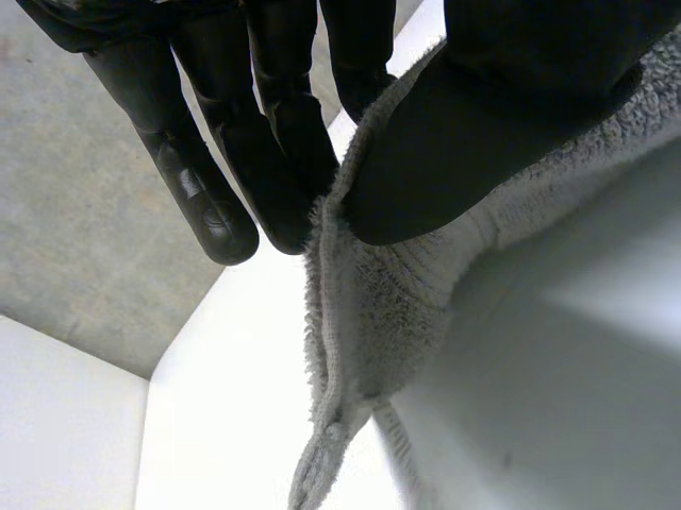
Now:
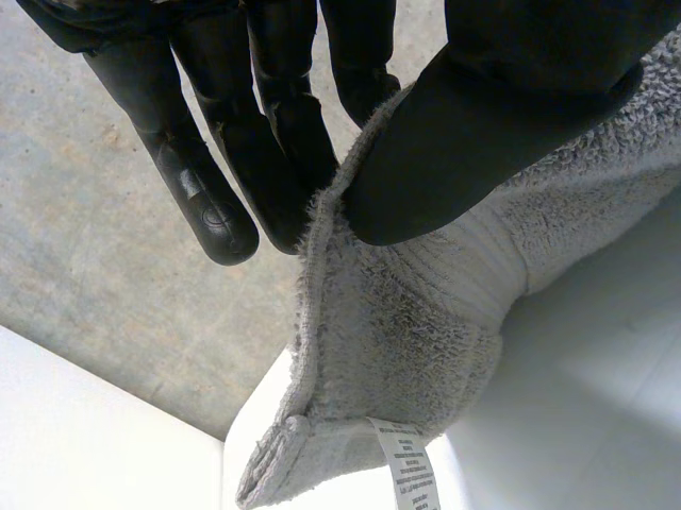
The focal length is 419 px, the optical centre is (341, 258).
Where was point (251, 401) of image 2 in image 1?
[178, 339]
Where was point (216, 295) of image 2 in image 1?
[135, 230]
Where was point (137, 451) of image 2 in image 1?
[48, 388]
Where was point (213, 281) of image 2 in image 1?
[131, 214]
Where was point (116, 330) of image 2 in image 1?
[22, 266]
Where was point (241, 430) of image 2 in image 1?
[166, 367]
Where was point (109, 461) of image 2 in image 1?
[12, 398]
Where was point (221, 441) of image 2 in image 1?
[147, 380]
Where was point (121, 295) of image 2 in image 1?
[25, 228]
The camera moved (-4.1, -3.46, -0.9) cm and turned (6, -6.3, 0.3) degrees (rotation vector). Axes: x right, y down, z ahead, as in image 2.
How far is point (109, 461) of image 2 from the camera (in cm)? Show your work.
Match in image 1: (12, 398)
Lens distortion: small
Corrected for the turn = (12, 398) rotated by (-6, 6.3, -0.3) degrees = (71, 437)
Disparity in x = 71 − 109 = -38 px
Pixels from centre = 71 − 341 = -270 px
Depth = (focal length × move right − pixels from centre × move ahead) / disparity = (419 × (-4.1) − (-270) × (-0.9)) / (-38) = (-1717.9 − 243) / (-38) = -1960.9 / (-38) = 51.6 cm
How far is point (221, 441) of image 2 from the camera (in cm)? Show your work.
Match in image 1: (147, 380)
Lens distortion: small
Corrected for the turn = (147, 380) rotated by (-6, 6.3, -0.3) degrees = (195, 424)
Disparity in x = 195 − 221 = -26 px
Pixels from centre = 195 − 341 = -146 px
Depth = (focal length × move right − pixels from centre × move ahead) / disparity = (419 × (-4.1) − (-146) × (-0.9)) / (-26) = (-1717.9 − 131.4) / (-26) = -1849.3 / (-26) = 71.1 cm
